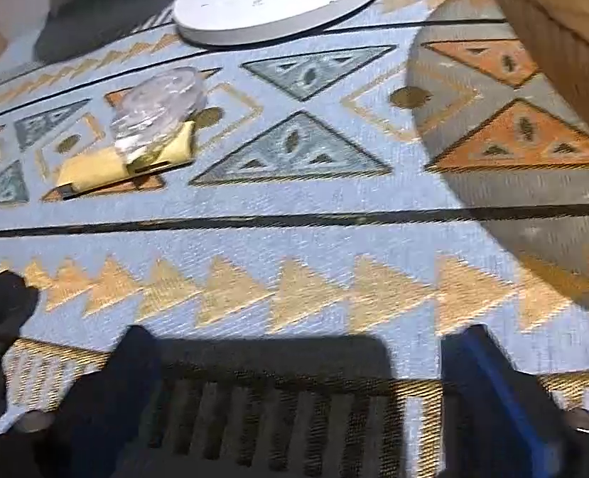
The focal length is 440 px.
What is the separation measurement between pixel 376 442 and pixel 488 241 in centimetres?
7.3

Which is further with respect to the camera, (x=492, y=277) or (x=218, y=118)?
(x=218, y=118)

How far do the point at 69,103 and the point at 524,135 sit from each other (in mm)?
281

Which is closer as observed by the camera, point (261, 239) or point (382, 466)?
point (382, 466)

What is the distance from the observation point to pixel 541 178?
141 mm

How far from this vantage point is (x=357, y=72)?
200mm

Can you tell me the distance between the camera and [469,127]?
16.3 cm

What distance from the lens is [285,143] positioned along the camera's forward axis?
0.605 feet

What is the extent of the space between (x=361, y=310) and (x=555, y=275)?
0.209 feet

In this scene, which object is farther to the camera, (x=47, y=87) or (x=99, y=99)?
(x=47, y=87)

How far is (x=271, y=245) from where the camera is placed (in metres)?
0.16

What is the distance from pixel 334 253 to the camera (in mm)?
148

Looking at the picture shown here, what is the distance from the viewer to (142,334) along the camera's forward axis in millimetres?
105

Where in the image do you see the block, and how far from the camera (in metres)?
(106, 165), 0.195 metres

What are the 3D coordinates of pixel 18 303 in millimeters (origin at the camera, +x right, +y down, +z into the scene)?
(-117, 29, 158)

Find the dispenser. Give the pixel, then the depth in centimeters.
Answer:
(156, 108), 18.6 centimeters

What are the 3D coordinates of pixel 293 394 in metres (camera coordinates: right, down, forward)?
(-0.001, 0.046, 0.125)

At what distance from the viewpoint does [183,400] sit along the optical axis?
132mm
